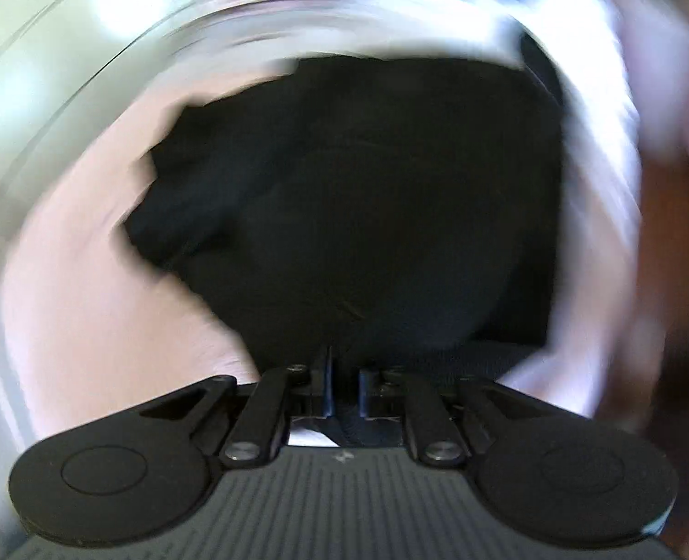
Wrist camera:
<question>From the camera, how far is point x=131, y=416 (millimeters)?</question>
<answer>65</answer>
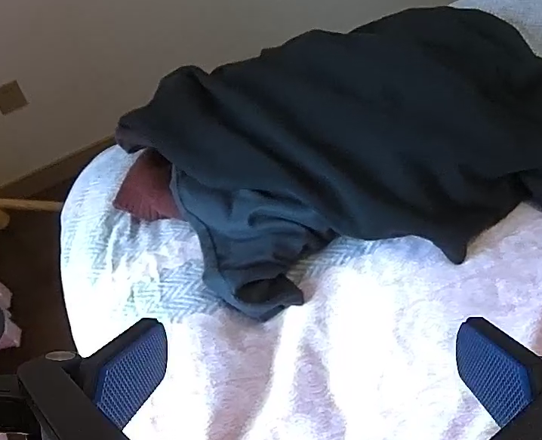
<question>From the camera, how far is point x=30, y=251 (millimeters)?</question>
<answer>1428</answer>
